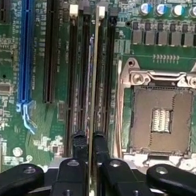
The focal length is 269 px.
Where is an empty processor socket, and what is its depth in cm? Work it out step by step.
Position in the image: (163, 115)
Endpoints: (159, 152), (163, 88)
Apparent span = sqrt((163 - 159)^2 + (152 - 88)^2) = 64 px
Actual span: about 5.5 cm
Distance from the camera = focal length * actual span / apparent span = 269 * 5.5 / 64 = 23.1 cm
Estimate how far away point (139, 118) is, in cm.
22.5
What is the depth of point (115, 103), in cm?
22.6
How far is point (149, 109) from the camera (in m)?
0.224
